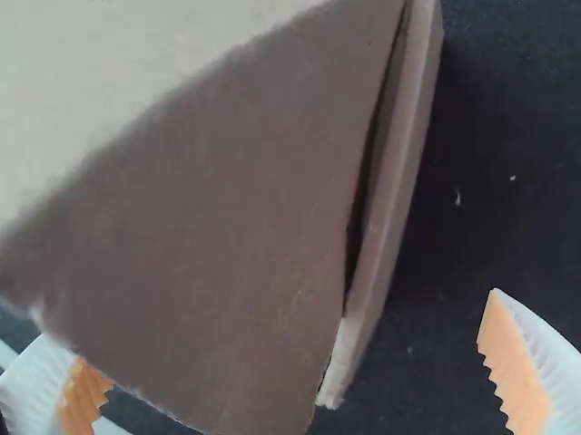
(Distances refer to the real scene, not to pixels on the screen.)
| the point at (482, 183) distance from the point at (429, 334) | 7.2 centimetres. |
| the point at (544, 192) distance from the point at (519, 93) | 4.4 centimetres. |
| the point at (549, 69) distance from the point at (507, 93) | 2.5 centimetres. |
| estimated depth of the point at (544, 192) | 19.1 centimetres. |
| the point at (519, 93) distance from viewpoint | 18.8 centimetres. |
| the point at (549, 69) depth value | 18.1 centimetres. |
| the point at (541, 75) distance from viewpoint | 18.3 centimetres. |
